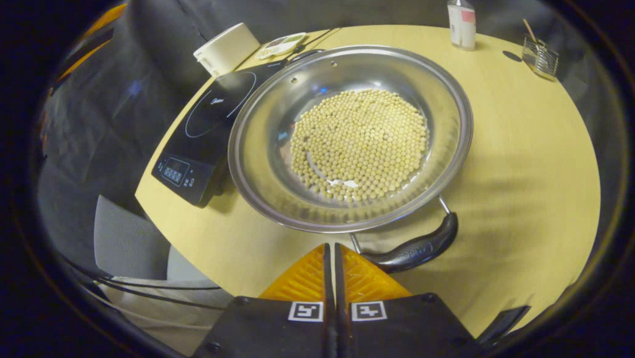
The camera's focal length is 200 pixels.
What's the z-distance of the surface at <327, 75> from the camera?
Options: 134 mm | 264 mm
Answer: 264 mm
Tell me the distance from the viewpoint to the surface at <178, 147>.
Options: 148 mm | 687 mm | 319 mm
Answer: 319 mm
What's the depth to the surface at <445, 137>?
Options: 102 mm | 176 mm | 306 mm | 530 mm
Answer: 176 mm
